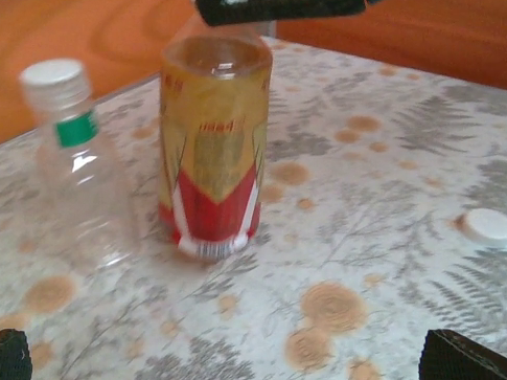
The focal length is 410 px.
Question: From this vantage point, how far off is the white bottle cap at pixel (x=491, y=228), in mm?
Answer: Approx. 340 mm.

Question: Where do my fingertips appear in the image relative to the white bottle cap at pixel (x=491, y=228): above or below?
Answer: Below.

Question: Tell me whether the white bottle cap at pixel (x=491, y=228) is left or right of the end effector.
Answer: Right.

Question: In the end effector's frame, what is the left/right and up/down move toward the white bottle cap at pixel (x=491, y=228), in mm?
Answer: Right 227 mm, down 93 mm.

